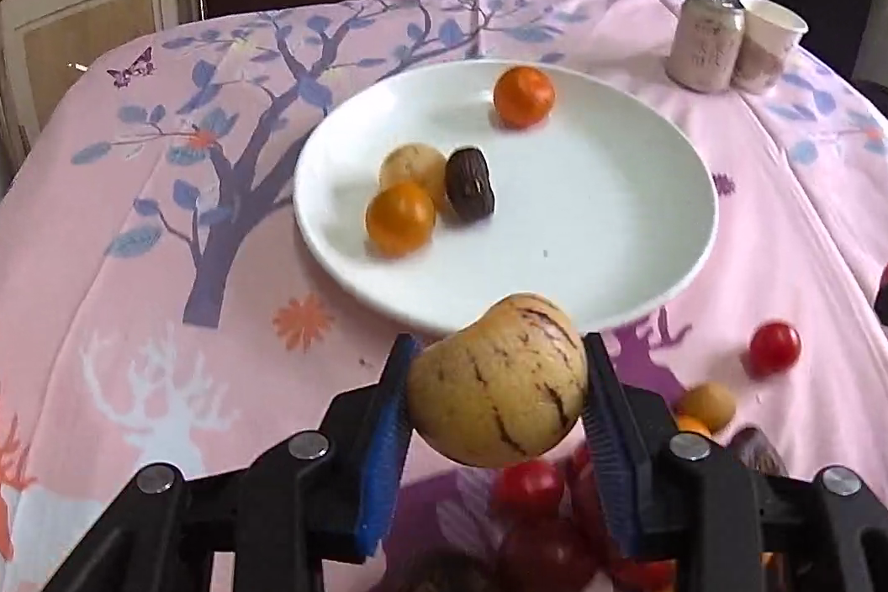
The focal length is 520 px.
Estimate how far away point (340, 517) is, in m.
0.063
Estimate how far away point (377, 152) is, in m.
0.343
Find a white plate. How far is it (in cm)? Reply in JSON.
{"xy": [604, 219], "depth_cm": 31.8}
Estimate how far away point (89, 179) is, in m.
0.314
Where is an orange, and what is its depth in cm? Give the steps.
Position in the image: (525, 94)
Edge pixels: (510, 68), (537, 123)
Size in the image = sqrt((537 - 510)**2 + (123 - 68)**2) = 61 px
Actual size ~ 4.4 cm
Distance = focal length * actual size / size in the image = 520 * 4.4 / 61 = 37.5 cm
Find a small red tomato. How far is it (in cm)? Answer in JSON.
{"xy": [777, 345], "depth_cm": 23.7}
